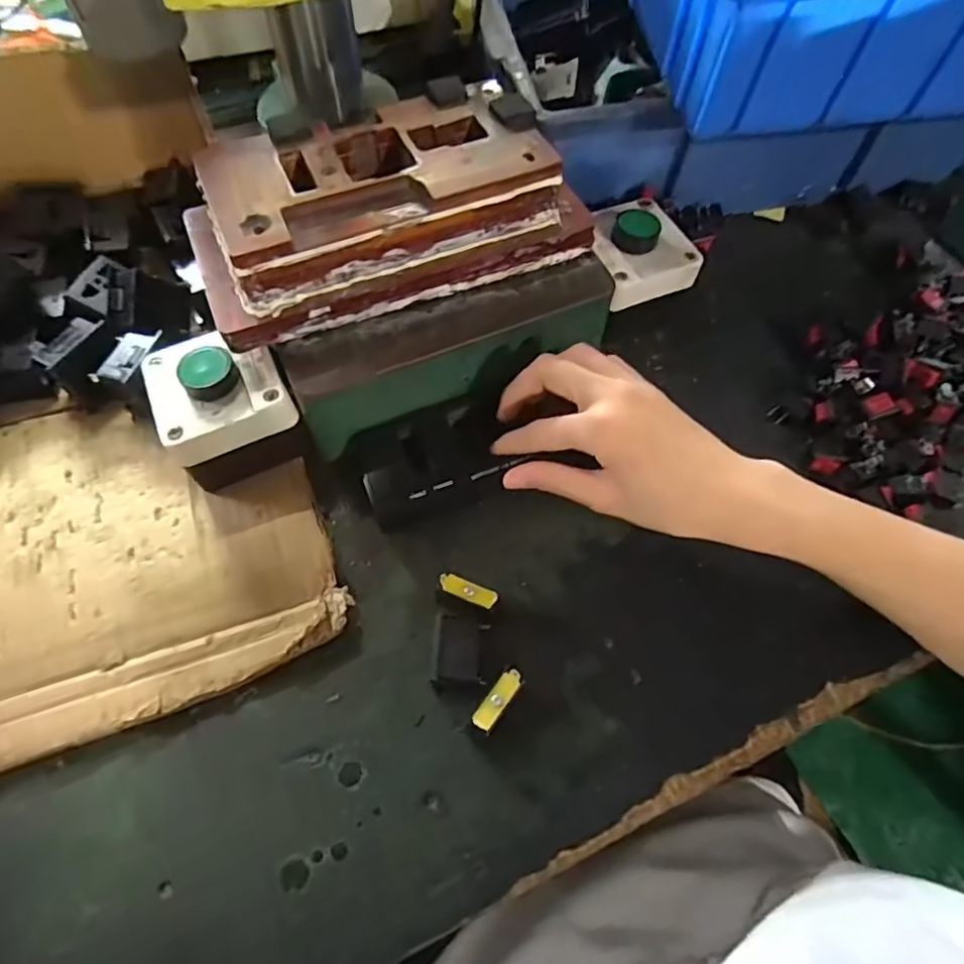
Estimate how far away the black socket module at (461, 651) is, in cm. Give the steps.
Edge pixels: (457, 615), (457, 688)
Real size ≈ 3.7 cm
Apparent size = 688 - 615 = 73 px
Focal length ≈ 610 px
Distance = focal length · real size / apparent size = 610 · 3.7 / 73 = 30.9 cm
